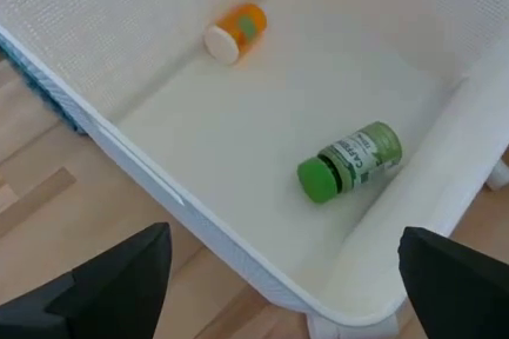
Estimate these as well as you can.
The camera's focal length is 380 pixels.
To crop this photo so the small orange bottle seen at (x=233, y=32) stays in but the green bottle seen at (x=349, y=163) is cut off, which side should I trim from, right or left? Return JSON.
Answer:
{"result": "right"}
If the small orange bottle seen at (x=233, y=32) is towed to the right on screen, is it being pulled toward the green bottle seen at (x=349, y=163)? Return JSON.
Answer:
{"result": "yes"}
